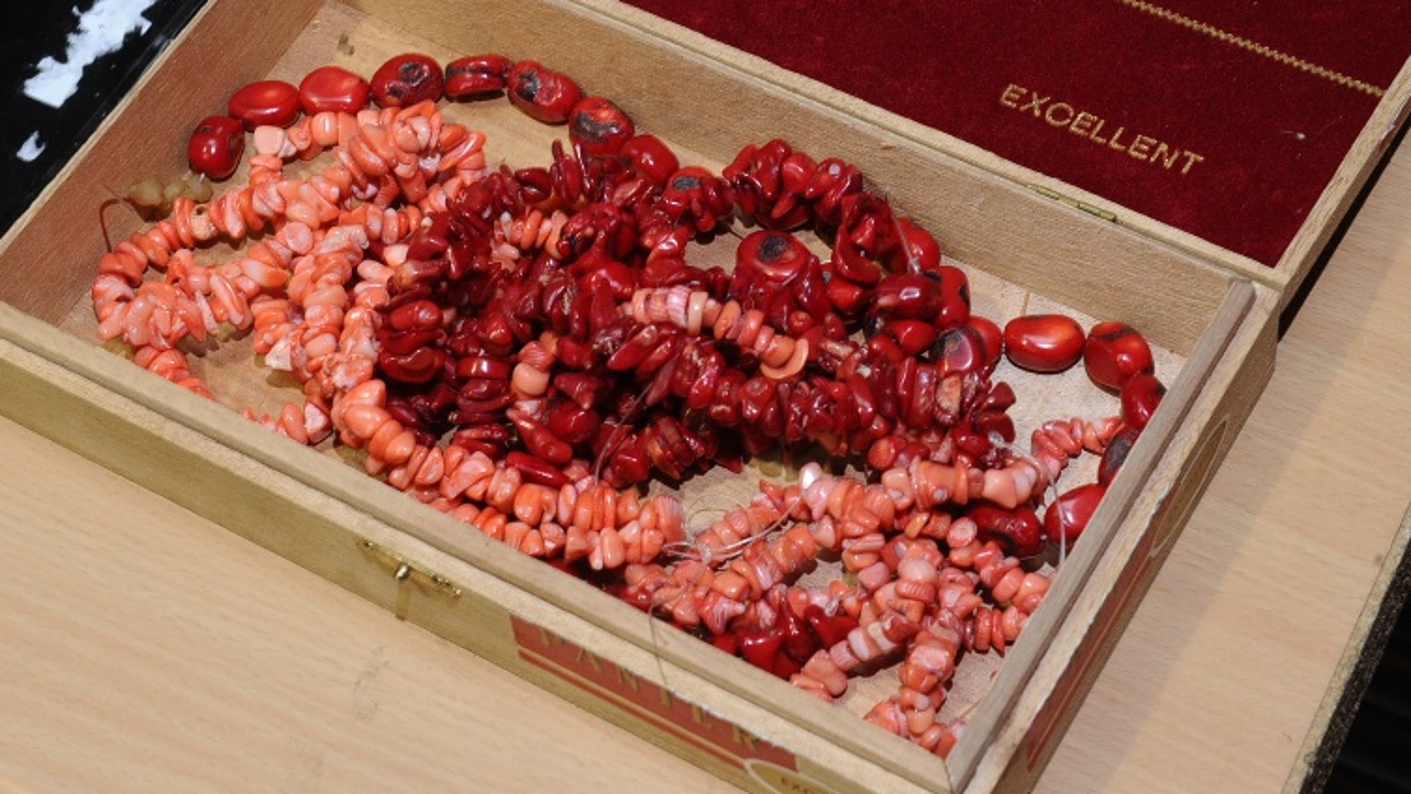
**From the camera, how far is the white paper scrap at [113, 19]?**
approx. 607mm

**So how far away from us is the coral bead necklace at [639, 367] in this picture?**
approx. 555mm

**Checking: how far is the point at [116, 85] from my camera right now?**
approx. 597mm

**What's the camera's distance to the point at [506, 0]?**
approx. 601mm

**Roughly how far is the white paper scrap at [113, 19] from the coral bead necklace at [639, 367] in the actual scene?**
approx. 135mm

